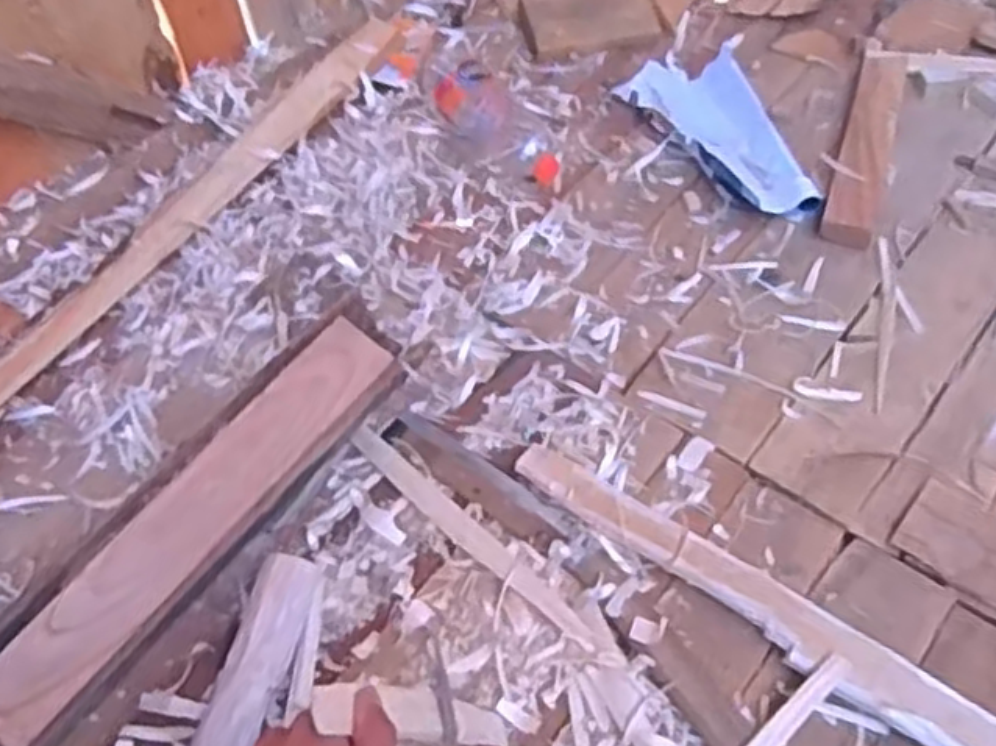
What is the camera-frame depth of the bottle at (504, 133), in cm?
106.5
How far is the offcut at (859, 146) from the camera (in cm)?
105.5
